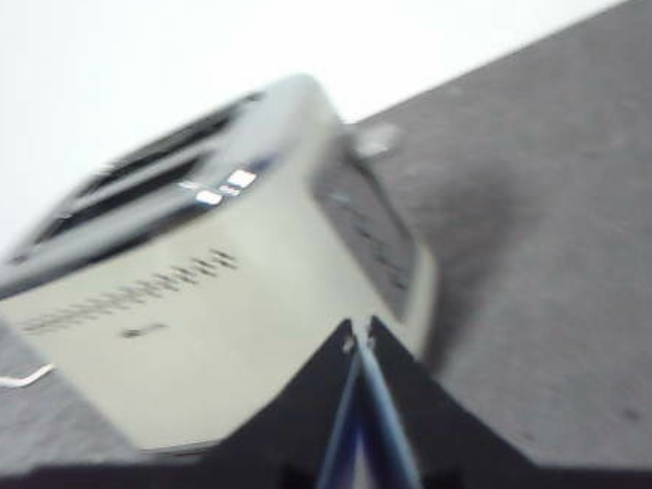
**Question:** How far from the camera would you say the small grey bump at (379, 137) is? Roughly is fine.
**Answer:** 40cm

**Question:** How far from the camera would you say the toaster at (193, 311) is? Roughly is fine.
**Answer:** 38cm

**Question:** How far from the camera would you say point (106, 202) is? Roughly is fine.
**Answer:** 43cm

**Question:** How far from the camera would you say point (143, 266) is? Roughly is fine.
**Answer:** 37cm

